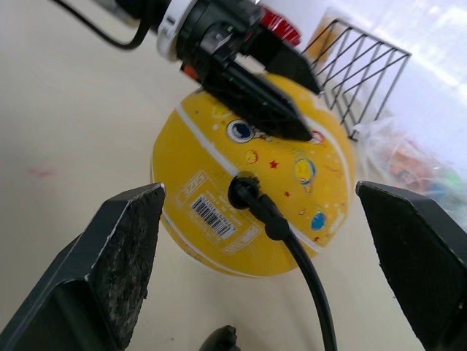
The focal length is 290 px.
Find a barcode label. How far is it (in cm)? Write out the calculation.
Pixel: (203, 206)
Opposite edges: (196, 200), (231, 235)
Apparent size = √((231 - 196)² + (235 - 200)²) = 49 px
True size ≈ 3.3 cm
Depth = focal length · true size / apparent size = 290 · 3.3 / 49 = 19.5 cm
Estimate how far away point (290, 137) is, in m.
0.191
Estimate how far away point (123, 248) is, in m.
0.068
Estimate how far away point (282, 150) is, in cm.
19.0
